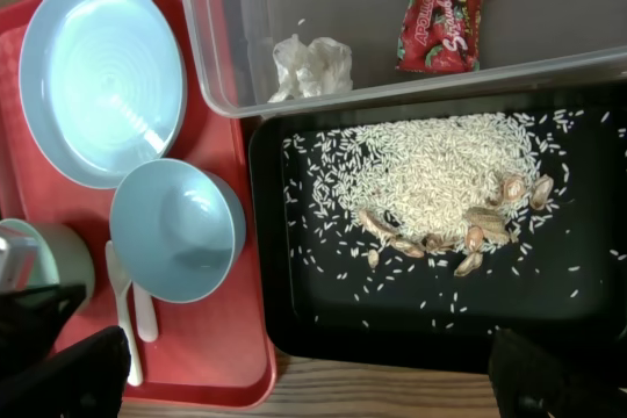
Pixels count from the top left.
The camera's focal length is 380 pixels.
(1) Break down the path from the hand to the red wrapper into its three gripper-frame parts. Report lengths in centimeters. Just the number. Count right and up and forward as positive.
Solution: [8.9, 7.3, 21.2]
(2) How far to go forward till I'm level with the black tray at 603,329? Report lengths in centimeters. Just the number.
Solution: 13.5
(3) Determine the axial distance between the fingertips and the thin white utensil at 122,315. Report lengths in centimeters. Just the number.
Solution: 23.3
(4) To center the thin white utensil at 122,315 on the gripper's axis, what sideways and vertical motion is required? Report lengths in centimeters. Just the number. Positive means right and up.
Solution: [-19.4, -19.1]
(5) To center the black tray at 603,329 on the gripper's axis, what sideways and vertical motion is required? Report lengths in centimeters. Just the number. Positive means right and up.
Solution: [20.8, -11.7]
